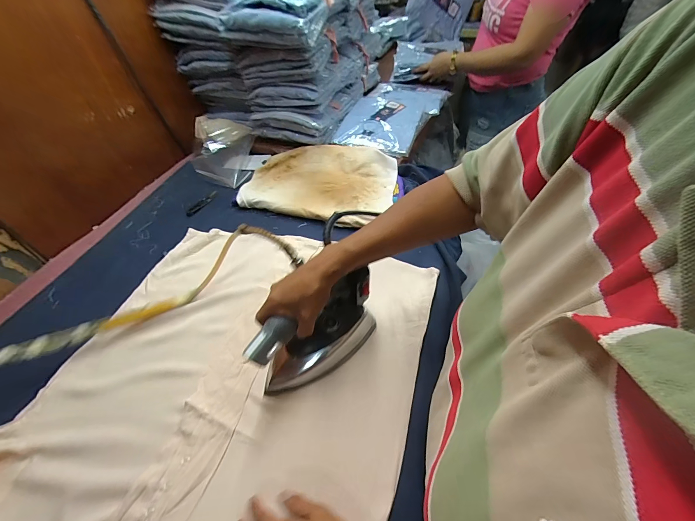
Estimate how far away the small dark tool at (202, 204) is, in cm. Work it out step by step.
Edges: (186, 215), (217, 192)
Physical size across the view ≈ 9.7 cm
Size in the image = √((217 − 186)² + (215 − 192)²) = 39 px
Focal length ≈ 300 px
Depth = focal length × physical size ÷ size in the image = 300 × 9.7 ÷ 39 = 74.6 cm
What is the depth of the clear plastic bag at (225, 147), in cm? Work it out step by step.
Edges: (226, 119), (226, 187)
Physical size across the view ≈ 19.6 cm
Size in the image = 187 − 119 = 68 px
Depth = focal length × physical size ÷ size in the image = 300 × 19.6 ÷ 68 = 86.5 cm
